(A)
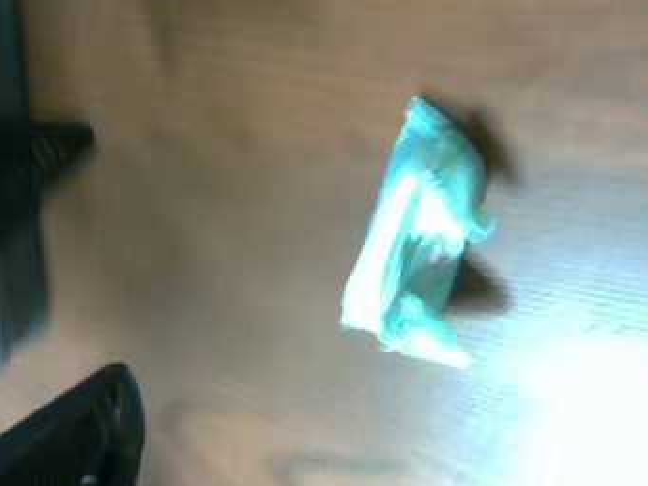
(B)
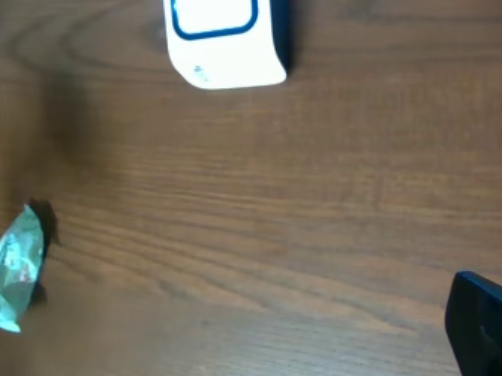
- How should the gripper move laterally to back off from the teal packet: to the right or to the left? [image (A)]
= left
